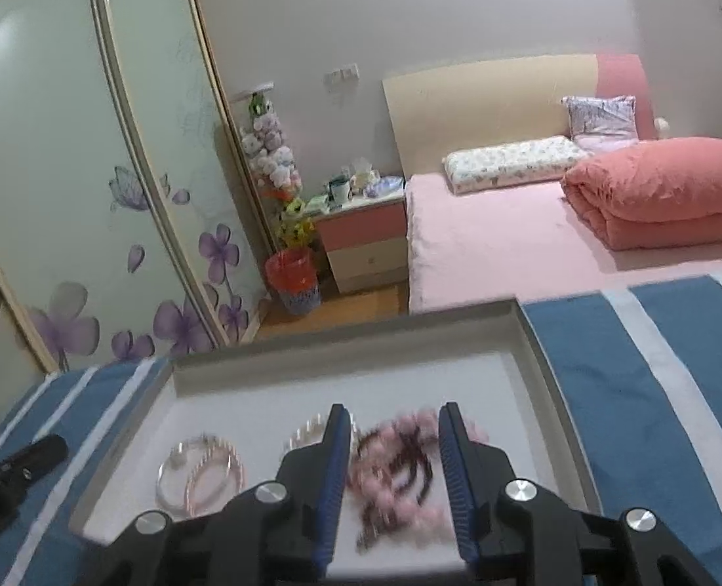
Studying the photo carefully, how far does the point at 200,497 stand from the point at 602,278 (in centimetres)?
95.9

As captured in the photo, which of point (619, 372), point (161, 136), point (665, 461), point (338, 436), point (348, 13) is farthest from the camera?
point (348, 13)

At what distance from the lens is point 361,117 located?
1.999m

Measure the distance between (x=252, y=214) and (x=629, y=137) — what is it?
6.865 ft

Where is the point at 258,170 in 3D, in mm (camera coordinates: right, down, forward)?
(-542, -643, 1995)

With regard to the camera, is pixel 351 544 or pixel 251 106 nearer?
pixel 351 544

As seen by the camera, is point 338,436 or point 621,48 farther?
point 621,48

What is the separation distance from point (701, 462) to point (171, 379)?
425 mm

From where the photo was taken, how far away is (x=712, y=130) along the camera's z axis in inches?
64.08

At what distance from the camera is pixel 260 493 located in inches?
2.94

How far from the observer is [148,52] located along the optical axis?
136.9 centimetres

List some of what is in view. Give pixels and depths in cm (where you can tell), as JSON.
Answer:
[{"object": "bangles", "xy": [199, 471]}, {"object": "tray", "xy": [330, 363], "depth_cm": 32.7}]

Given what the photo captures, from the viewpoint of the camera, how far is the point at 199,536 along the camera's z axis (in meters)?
0.064

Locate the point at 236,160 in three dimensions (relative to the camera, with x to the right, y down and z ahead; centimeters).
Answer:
(-70.0, -74.3, 209.5)

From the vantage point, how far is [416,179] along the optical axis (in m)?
2.002

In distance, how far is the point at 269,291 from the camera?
2278 mm

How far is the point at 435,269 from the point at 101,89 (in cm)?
137.6

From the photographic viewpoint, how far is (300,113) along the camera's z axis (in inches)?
79.56
